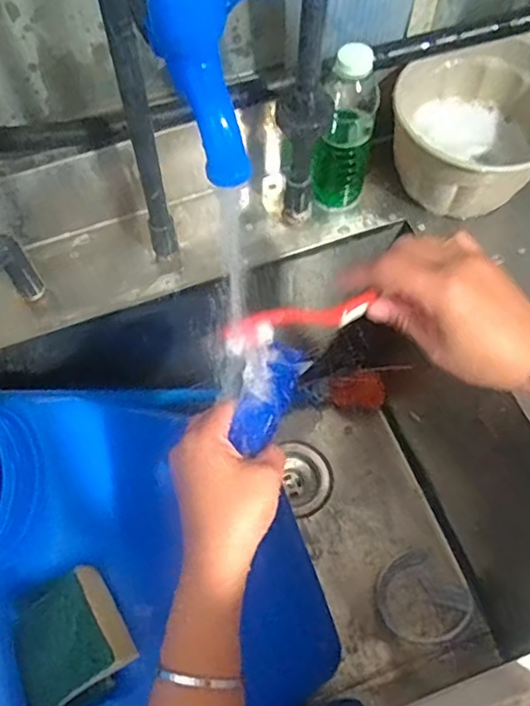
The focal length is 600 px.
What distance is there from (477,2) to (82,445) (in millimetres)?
672

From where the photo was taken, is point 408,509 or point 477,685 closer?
point 477,685

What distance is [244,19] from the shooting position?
68.7 centimetres

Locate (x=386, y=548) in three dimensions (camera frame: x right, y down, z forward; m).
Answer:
(0.171, 0.279, 0.851)

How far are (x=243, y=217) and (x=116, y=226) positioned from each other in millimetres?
146

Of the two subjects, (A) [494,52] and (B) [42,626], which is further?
(A) [494,52]

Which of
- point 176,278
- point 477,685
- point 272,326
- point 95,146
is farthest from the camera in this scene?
point 176,278

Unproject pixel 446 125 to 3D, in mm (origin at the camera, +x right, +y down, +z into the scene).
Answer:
(196, -247, 671)

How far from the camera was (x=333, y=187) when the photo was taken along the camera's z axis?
65.3 cm

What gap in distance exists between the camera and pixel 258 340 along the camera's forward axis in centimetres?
38.8

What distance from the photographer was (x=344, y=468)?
35.83 inches

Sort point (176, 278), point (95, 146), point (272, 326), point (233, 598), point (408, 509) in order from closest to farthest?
point (233, 598)
point (272, 326)
point (95, 146)
point (176, 278)
point (408, 509)

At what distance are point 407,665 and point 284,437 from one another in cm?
36.0

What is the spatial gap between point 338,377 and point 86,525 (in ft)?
1.859

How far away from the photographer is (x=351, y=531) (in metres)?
0.862

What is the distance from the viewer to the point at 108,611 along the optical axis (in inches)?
16.43

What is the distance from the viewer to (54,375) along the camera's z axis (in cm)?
65.4

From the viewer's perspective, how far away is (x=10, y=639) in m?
0.410

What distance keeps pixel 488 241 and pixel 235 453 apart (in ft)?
1.471

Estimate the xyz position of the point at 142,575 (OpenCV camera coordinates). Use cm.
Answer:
(-9.4, 17.1, 45.0)

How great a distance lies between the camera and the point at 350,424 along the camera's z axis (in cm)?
93.5

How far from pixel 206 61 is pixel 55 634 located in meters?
0.373

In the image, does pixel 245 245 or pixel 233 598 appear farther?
pixel 245 245
